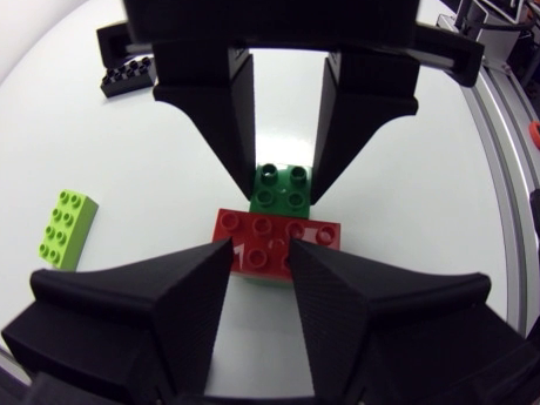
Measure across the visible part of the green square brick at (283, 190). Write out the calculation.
True size ≈ 2.9 cm
Edges: (254, 188), (309, 192)
Apparent size = √((309 − 254)² + (192 − 188)²) = 55 px
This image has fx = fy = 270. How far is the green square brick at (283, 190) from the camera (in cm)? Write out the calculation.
Distance = focal length × true size / apparent size = 270 × 2.9 / 55 = 14.2 cm
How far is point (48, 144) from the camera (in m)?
0.239
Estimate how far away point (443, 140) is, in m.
0.197
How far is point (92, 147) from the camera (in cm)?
22.7
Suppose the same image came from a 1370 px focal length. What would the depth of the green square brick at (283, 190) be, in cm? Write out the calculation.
Distance = focal length × true size / apparent size = 1370 × 2.9 / 55 = 72.2 cm
